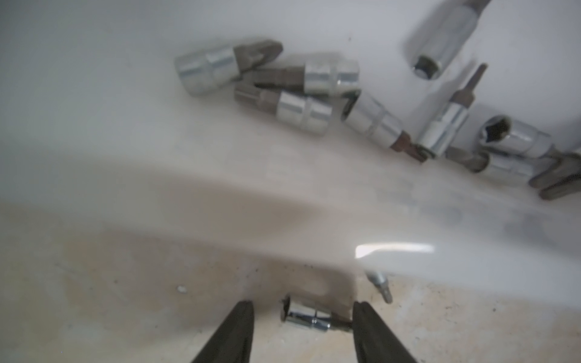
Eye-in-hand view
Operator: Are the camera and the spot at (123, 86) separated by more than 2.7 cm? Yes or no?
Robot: Yes
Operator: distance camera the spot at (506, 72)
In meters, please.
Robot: 0.08
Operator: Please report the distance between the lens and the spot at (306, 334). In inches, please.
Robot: 4
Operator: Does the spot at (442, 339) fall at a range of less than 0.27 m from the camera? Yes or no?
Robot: Yes
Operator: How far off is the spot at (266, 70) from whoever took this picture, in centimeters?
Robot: 7
